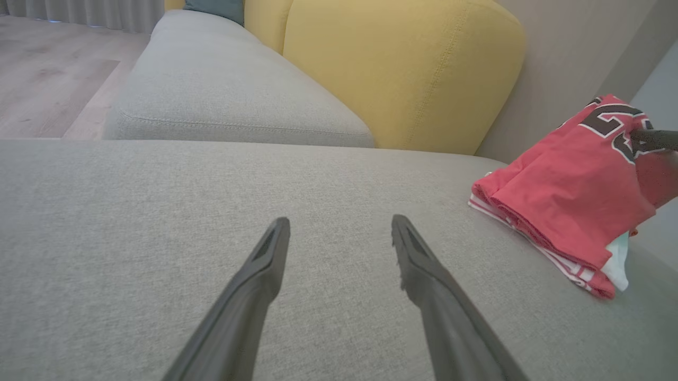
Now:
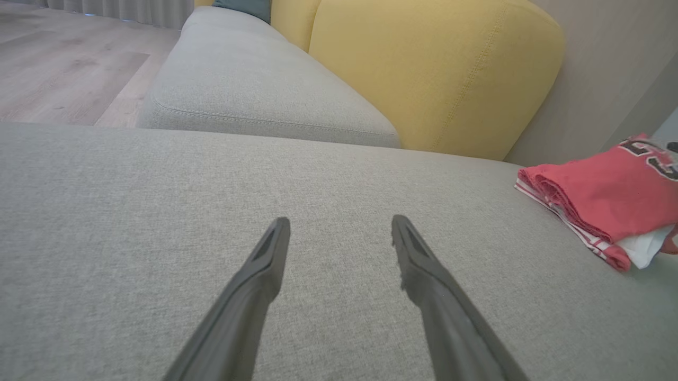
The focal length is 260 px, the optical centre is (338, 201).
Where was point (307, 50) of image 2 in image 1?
[281, 51]
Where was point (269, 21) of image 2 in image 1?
[242, 23]
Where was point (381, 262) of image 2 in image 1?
[338, 261]
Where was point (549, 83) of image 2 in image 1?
[512, 78]
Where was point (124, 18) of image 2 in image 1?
[92, 24]
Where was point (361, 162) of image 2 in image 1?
[327, 164]
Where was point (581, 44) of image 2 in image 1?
[542, 39]
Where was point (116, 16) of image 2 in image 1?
[83, 22]
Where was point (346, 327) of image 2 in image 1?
[300, 325]
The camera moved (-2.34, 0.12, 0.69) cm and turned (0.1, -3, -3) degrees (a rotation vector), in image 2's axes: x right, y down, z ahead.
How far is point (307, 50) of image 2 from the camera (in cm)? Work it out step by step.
Match in image 1: (281, 51)
Lens distortion: small
With the camera's turn undone = (281, 51) rotated by (-0.1, 3, 3) degrees = (303, 51)
Shift in x = 303 − 307 = -4 px, too small to triangulate
Depth ≈ 141.8 cm
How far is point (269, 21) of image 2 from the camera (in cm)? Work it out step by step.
Match in image 1: (242, 23)
Lens distortion: small
With the camera's turn undone = (242, 23) rotated by (-0.1, 3, 3) degrees = (266, 22)
Shift in x = 266 − 269 = -3 px, too small to triangulate
Depth ≈ 219.4 cm
